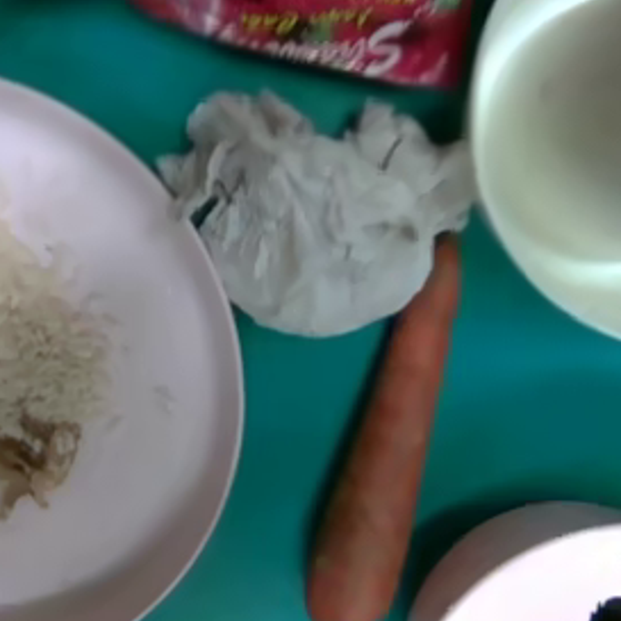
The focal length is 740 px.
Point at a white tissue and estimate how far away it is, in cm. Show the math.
Position in the image: (333, 208)
Opposite edges: (304, 332), (320, 135)
Size in pixels = √((320 - 304)² + (332 - 135)²) = 198 px
Actual size ≈ 5.1 cm
Depth = focal length × actual size / size in pixels = 740 × 5.1 / 198 = 19.1 cm
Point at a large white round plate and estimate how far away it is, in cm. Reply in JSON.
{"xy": [89, 556], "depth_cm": 24.1}
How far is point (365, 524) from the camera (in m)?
0.216
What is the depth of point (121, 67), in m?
0.214
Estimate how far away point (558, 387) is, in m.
0.232
